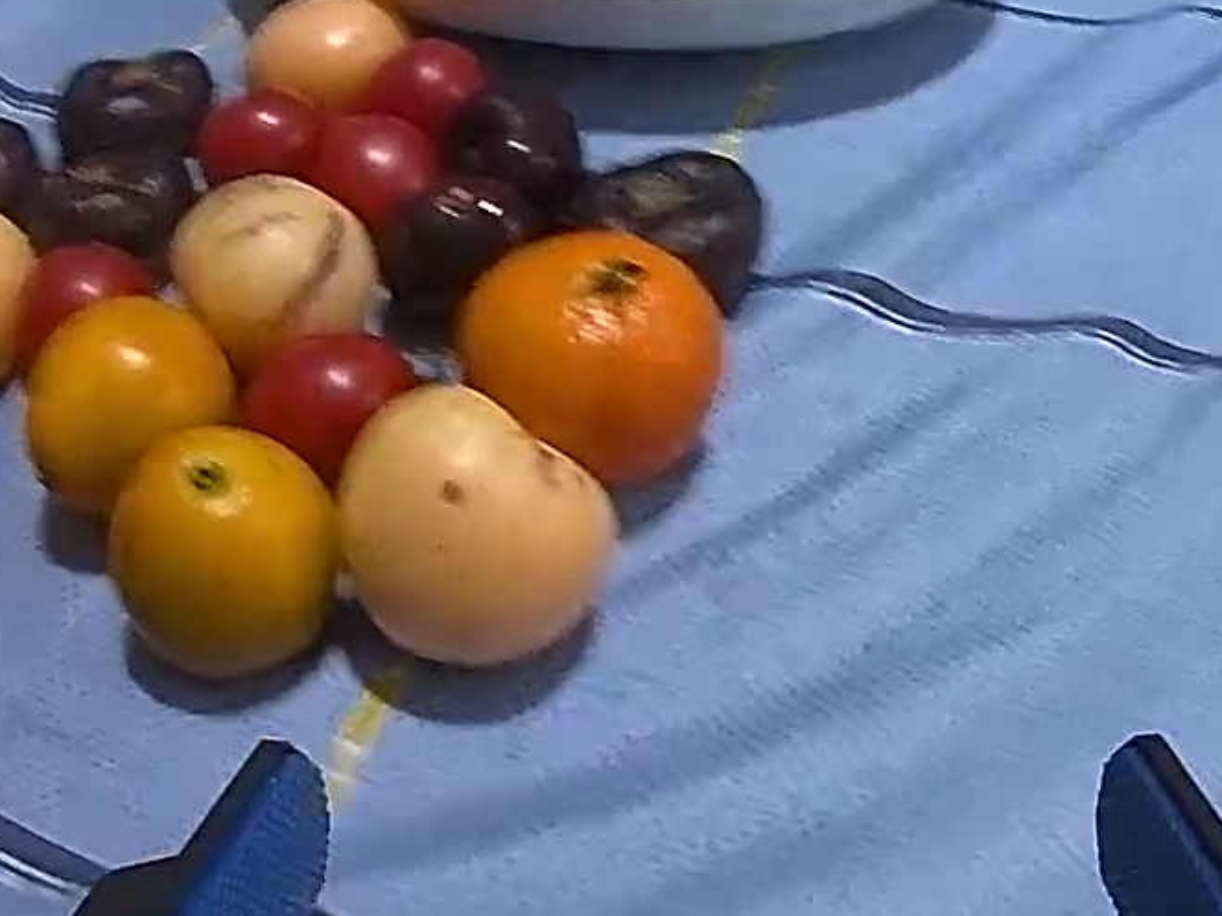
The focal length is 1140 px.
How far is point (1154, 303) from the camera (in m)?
0.248
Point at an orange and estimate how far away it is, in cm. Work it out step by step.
Position in the image: (592, 338)
Edge pixels: (491, 269), (706, 415)
Apparent size = sqrt((706 - 491)^2 + (415 - 269)^2) = 260 px
Physical size ≈ 4.4 cm
Depth = focal length * physical size / apparent size = 1140 * 4.4 / 260 = 19.3 cm
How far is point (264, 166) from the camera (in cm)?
22.9
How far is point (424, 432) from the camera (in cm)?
15.8
